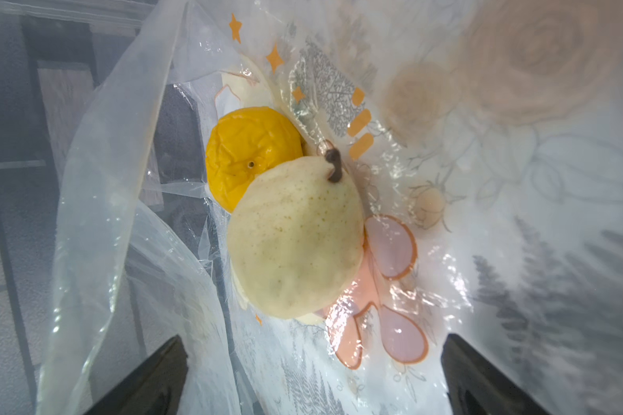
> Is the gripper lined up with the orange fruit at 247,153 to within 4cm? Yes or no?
No
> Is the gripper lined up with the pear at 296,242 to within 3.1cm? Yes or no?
Yes
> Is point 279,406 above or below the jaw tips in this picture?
Below
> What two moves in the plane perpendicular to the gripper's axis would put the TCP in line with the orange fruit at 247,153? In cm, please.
4.1cm left / 3.7cm up
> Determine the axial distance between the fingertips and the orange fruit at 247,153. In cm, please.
9.9cm
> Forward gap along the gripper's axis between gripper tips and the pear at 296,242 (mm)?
40mm
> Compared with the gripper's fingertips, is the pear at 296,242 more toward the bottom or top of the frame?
Top
